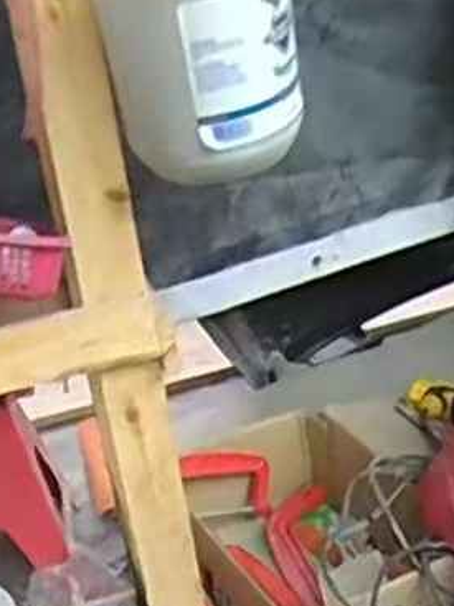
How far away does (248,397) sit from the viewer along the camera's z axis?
176.4 centimetres

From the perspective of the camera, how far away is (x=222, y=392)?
1.808 meters

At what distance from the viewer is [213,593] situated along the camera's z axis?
1.102m

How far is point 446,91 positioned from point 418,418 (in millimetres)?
430

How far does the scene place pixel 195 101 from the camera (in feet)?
2.361

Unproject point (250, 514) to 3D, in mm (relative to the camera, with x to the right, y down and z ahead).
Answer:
(32, 290, 1272)

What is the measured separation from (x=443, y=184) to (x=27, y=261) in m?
0.716

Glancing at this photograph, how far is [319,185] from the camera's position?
1262 millimetres

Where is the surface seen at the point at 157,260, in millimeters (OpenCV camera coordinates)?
(-83, -49, 1153)

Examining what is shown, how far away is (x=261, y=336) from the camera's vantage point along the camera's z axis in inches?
64.73

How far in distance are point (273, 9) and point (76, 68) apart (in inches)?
6.35

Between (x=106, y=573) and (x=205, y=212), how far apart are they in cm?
49.3

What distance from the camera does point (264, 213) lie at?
118.2cm

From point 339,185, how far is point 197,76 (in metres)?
0.583

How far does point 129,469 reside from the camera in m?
0.883

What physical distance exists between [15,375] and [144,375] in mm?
115

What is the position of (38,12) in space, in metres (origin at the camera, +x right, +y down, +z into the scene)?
(-0.140, -0.215, 0.741)

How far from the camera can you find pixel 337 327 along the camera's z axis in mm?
1765
